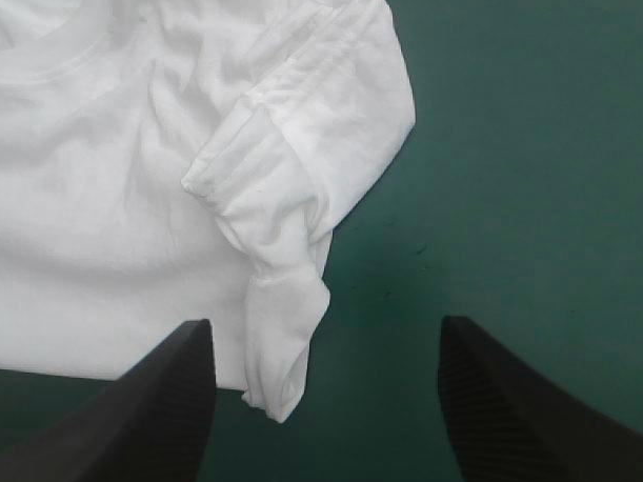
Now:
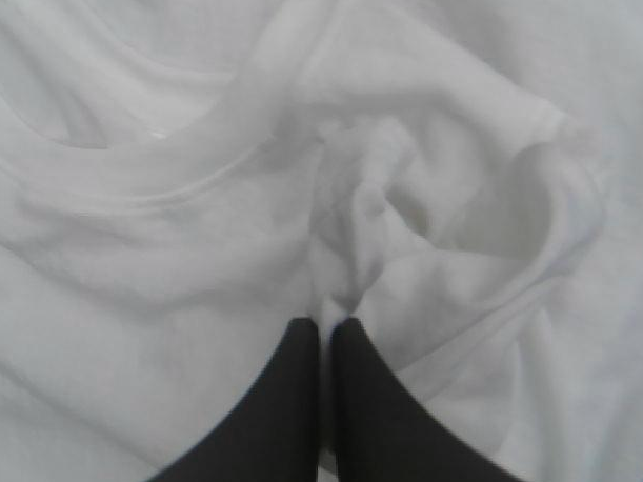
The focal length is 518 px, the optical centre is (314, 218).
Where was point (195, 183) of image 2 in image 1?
[70, 61]
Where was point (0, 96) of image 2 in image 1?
out of view
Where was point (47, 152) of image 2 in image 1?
out of view
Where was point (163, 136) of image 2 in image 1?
[50, 36]
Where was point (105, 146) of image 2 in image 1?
[12, 48]
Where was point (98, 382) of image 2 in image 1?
[3, 208]
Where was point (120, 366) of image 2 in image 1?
[20, 193]
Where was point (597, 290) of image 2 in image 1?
[300, 85]
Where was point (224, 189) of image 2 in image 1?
[89, 62]
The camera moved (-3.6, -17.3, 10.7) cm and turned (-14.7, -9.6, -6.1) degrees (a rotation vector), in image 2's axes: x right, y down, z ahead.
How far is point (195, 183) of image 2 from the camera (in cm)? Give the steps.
In image 1: (70, 61)
Lens distortion: small
Corrected for the turn = (70, 61) rotated by (14.7, 9.6, 6.1) degrees = (172, -107)
Parallax in y = -107 - 183 = -290 px
Pixels from centre = -107 - 218 = -325 px
Depth = (focal length * move down - pixels from centre * move ahead) / parallax = (518 * (-17.3) - (-325) * 10.7) / (-290) = (-8961.4 - (-3477.5)) / (-290) = -5483.9 / (-290) = 18.9 cm
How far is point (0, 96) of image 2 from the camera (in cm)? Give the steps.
In image 1: out of view, so can't triangulate
Depth by eye: about 21.2 cm
